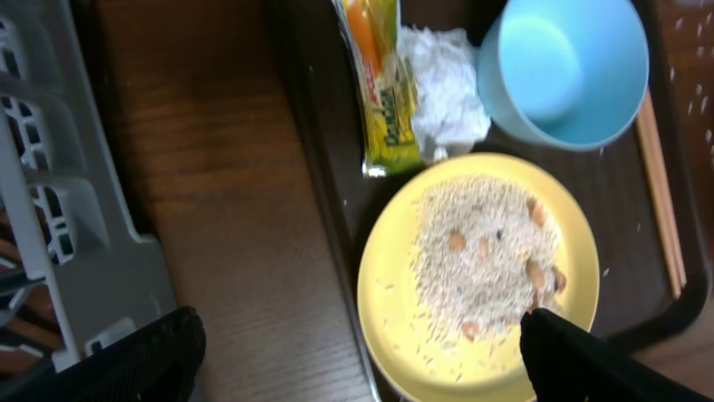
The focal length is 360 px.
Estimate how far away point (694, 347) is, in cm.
31.2
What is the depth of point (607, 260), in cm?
29.5
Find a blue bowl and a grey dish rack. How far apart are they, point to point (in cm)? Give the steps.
Blue bowl: at (563, 56), depth: about 27.9 cm
Grey dish rack: at (97, 262), depth: about 16.4 cm
Difference across the image: about 31.2 cm
Depth difference = 27.9 - 16.4 = 11.5 cm
Straight-line distance = sqrt(difference across the image^2 + depth difference^2) = sqrt(31.2^2 + 11.5^2) = 33.3 cm
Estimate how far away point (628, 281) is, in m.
0.299
